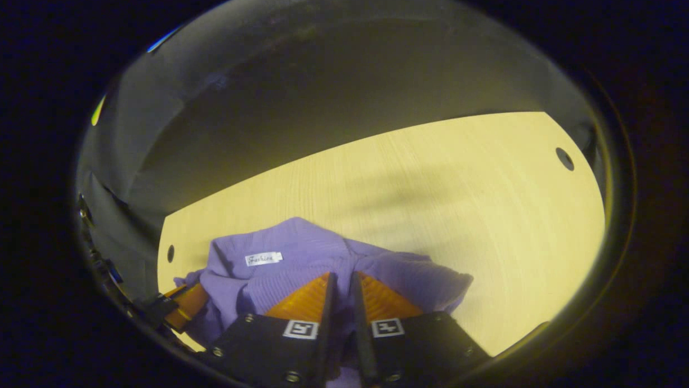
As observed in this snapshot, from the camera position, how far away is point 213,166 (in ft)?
0.857

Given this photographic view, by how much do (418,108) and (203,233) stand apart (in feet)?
1.610

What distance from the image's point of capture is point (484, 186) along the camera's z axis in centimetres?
18.4

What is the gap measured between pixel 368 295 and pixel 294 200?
0.203 meters

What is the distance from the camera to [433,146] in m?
0.245

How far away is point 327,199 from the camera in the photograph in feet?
0.819

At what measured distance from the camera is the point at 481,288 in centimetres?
12.1

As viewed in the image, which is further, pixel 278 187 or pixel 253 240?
pixel 278 187

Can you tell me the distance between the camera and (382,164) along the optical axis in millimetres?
256

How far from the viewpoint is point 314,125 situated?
231mm

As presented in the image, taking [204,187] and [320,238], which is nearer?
[320,238]

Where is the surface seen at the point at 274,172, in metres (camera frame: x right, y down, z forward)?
(-0.136, -0.048, 0.325)

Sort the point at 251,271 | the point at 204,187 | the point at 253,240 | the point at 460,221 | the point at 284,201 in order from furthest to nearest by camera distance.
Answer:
the point at 204,187 → the point at 284,201 → the point at 253,240 → the point at 251,271 → the point at 460,221

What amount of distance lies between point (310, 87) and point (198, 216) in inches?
16.76

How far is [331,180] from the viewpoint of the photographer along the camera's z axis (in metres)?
0.267

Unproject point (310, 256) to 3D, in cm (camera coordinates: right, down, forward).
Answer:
(-3.8, 8.0, 19.0)

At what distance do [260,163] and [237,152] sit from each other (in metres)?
0.047

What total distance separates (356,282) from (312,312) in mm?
50

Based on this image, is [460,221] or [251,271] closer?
[460,221]

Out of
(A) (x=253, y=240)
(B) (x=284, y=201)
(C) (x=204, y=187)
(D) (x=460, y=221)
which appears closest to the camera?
(D) (x=460, y=221)

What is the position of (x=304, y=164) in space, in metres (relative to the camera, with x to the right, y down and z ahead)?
(-0.070, -0.059, 0.309)

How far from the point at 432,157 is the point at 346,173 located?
0.132 m

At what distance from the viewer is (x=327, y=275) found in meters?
0.139
